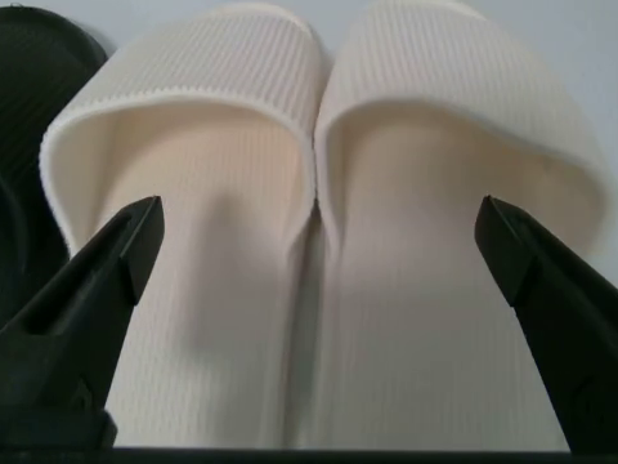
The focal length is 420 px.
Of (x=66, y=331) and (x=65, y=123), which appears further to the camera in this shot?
(x=65, y=123)

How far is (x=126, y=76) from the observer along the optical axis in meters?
0.136

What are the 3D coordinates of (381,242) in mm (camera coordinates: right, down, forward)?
(29, 4, 169)

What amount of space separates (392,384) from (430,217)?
66 millimetres

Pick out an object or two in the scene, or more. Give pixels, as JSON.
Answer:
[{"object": "white slippers", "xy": [206, 77]}]

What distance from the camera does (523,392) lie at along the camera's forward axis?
151 mm

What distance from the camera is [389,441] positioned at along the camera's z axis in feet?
0.460

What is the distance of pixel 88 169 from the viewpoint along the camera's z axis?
150mm

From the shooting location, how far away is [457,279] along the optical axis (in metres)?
0.165

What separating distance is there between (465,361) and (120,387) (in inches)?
4.91

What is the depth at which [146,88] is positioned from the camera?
129 mm

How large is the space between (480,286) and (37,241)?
0.549 feet

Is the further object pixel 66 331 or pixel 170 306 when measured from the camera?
pixel 170 306

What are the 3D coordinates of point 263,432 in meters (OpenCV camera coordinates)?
(-0.016, 0.068, 0.141)

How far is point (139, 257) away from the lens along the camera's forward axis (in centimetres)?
10.3

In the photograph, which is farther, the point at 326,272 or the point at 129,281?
the point at 326,272

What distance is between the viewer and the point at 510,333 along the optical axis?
0.159 m

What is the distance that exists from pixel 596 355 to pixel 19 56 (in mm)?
213
